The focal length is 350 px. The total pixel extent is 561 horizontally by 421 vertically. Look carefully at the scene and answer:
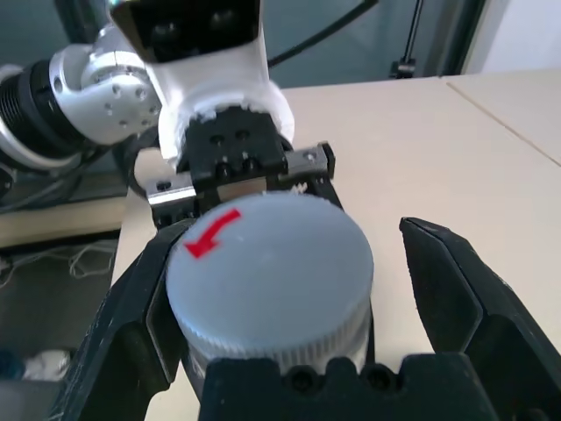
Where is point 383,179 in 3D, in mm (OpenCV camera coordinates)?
(152, -42, 472)

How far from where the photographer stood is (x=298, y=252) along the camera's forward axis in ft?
0.290

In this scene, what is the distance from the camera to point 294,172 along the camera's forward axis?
0.163 metres

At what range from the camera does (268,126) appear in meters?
0.161

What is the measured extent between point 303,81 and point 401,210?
1081mm

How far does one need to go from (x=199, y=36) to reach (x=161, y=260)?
8.8 cm

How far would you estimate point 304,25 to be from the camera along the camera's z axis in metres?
1.064

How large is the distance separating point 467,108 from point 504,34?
0.905 metres

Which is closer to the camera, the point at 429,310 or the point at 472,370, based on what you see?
the point at 472,370

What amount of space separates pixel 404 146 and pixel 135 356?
1.761ft

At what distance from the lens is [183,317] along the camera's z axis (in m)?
0.077

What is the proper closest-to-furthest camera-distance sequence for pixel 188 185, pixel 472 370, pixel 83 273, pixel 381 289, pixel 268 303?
pixel 472 370
pixel 268 303
pixel 188 185
pixel 381 289
pixel 83 273

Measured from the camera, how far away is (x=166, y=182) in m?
0.160

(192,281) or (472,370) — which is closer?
(472,370)

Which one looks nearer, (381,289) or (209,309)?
(209,309)

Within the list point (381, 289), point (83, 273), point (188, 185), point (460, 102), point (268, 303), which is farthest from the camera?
point (83, 273)

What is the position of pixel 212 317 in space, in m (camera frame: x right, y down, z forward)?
(-0.014, 0.024, 0.077)

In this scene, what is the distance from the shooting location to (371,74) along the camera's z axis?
4.700ft

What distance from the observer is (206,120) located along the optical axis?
163mm

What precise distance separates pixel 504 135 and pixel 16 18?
1297mm

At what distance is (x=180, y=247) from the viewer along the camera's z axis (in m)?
0.092

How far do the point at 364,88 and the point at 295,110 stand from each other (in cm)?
18.9

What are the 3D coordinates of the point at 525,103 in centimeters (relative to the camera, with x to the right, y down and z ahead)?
(49.0, -20.5, 65.3)
